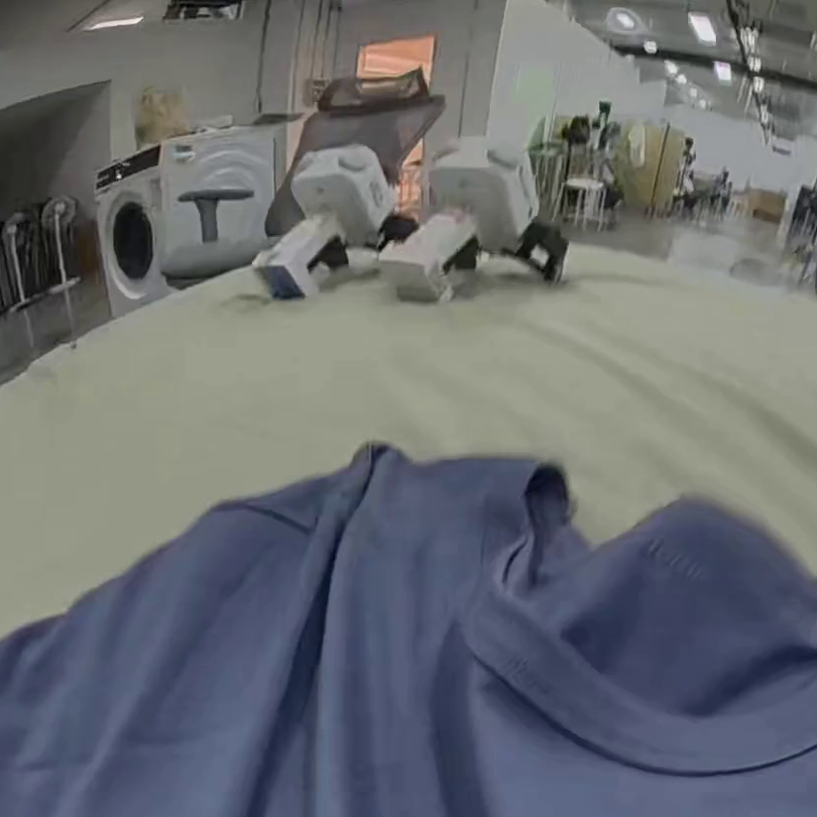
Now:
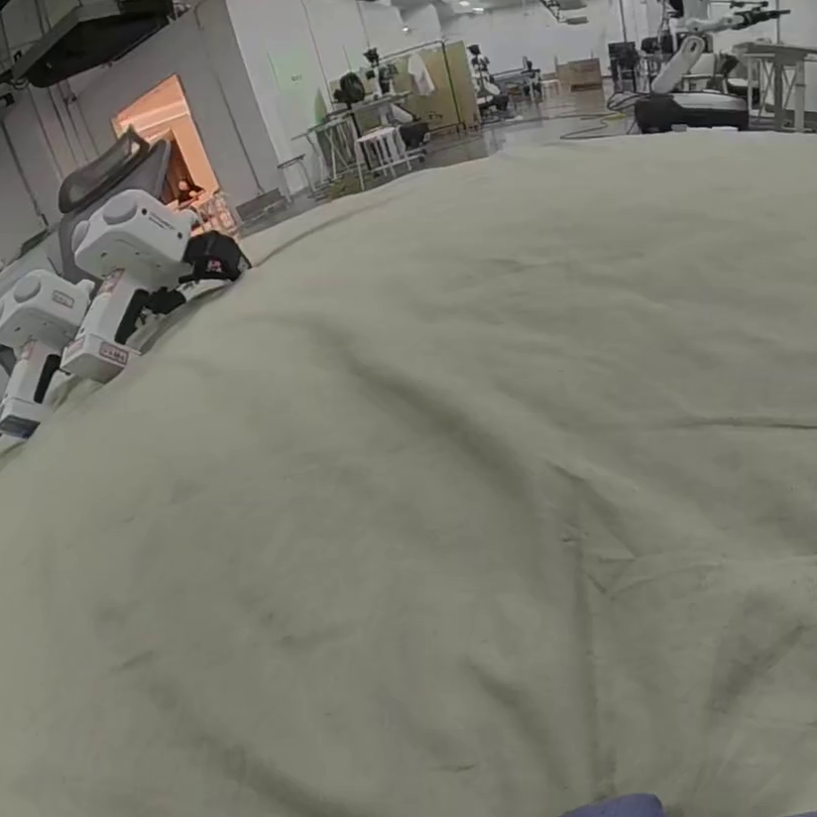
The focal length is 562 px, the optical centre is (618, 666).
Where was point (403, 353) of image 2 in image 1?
out of view
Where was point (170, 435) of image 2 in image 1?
[626, 420]
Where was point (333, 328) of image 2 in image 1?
[781, 420]
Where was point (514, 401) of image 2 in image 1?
out of view
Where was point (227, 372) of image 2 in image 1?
[665, 391]
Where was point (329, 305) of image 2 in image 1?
[751, 387]
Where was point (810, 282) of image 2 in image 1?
out of view
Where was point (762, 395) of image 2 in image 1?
out of view
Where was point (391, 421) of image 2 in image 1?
out of view
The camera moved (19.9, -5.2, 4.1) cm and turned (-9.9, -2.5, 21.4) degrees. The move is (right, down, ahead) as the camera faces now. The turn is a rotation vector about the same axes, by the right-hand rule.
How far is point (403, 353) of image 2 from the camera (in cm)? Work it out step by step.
Match in image 1: out of view, so can't triangulate
Depth by eye ≈ 21.2 cm
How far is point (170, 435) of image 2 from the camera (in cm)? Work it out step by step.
Match in image 1: (626, 420)
Lens distortion: too large to triangulate
Depth by eye ≈ 22.3 cm
